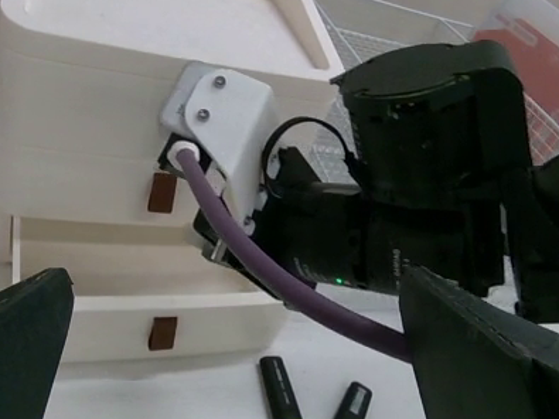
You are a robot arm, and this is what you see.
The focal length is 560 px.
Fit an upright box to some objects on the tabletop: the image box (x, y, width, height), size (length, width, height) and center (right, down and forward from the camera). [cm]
- small wooden block: [149, 317, 29, 34], [2.0, 1.1, 6.4], [-10.4, 11.9, 47.1] cm

